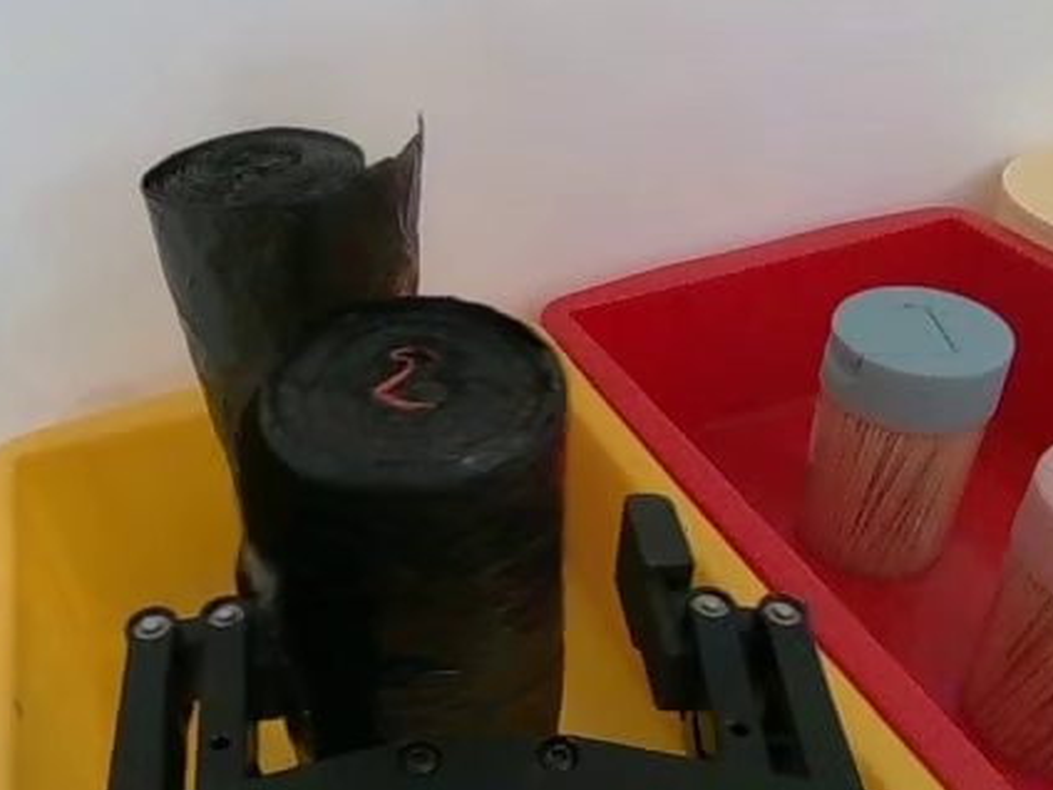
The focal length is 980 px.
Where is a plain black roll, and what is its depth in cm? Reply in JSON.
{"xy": [262, 212], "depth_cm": 19.4}
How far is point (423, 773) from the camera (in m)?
0.111
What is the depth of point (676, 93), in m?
0.331
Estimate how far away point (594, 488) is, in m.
0.284
